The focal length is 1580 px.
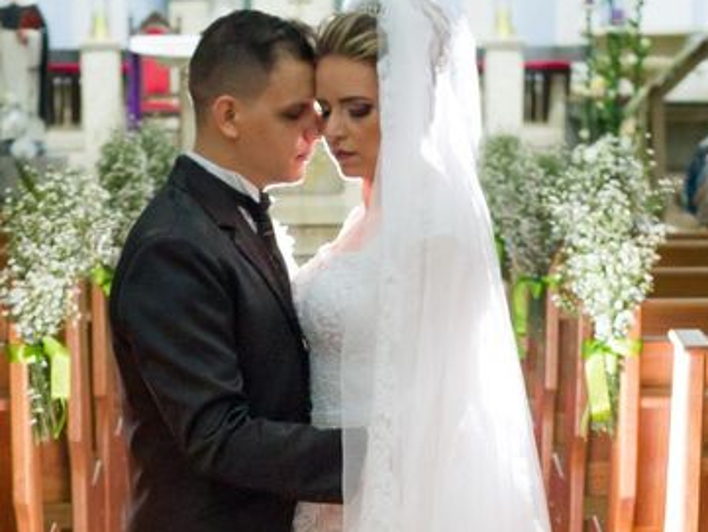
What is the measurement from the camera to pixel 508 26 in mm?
15791

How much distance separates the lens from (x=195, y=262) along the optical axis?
258 cm

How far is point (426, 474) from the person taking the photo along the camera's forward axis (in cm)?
260

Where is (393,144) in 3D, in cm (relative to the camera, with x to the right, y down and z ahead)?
(6, -20, 260)

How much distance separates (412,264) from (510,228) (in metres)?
3.67

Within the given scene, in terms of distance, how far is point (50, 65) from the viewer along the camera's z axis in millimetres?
15349

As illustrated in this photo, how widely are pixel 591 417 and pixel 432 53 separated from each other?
7.83ft

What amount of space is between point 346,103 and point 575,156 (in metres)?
3.26

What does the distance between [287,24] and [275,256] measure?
16.6 inches

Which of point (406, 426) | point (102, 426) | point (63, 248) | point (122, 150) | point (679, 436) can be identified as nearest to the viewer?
point (406, 426)

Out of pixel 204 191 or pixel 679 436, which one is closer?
pixel 204 191

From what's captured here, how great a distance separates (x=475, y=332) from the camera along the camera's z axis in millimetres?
2644

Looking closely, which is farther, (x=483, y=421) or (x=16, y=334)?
(x=16, y=334)

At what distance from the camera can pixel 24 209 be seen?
4.77m

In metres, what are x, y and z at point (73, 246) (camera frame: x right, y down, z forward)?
(-0.82, -0.06, 4.63)

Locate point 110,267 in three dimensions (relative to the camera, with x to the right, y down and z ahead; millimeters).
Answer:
(-853, 7, 5529)

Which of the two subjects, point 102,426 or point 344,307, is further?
point 102,426

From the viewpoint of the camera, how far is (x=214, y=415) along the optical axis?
8.32ft

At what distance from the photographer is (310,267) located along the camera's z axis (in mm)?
2914

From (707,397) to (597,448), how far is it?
1125mm

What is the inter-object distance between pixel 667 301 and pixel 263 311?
2189 mm

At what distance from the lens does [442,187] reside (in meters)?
2.63

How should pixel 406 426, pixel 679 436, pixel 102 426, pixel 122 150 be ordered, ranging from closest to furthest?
pixel 406 426, pixel 679 436, pixel 102 426, pixel 122 150
